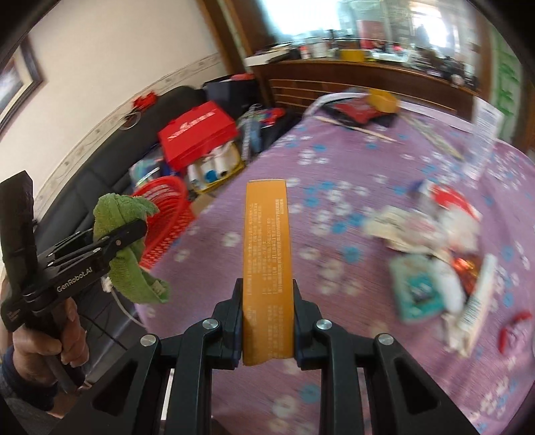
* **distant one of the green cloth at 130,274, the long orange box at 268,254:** The green cloth.
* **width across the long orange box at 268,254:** 0.9 inches.
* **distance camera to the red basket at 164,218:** 17.3 inches.
